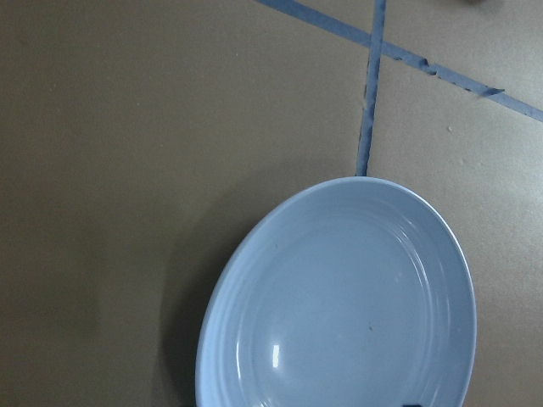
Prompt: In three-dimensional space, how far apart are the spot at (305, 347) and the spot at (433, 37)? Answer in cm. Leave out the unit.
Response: 26.9

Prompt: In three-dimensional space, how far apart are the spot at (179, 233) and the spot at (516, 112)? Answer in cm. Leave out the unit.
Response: 34.8

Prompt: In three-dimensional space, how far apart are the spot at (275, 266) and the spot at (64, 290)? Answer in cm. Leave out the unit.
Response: 11.5

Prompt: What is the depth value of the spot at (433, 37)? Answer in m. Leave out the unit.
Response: 0.329

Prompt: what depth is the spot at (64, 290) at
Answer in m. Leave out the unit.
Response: 0.197

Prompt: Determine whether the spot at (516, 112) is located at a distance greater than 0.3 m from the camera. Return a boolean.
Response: True

